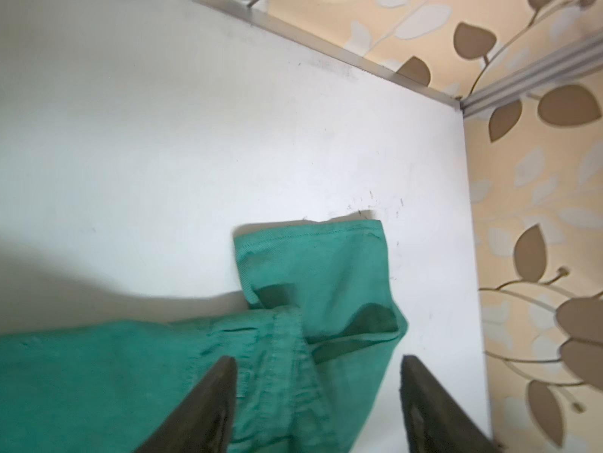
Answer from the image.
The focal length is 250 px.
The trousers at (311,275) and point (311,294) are 2.2cm apart.
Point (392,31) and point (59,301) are 48.3cm apart.
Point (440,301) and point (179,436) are 48.1cm apart.
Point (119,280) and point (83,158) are 10.1cm apart.
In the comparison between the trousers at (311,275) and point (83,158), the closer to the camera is point (83,158).
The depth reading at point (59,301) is 21.2cm.
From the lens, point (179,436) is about 6.2cm away.
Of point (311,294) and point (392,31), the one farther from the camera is point (392,31).
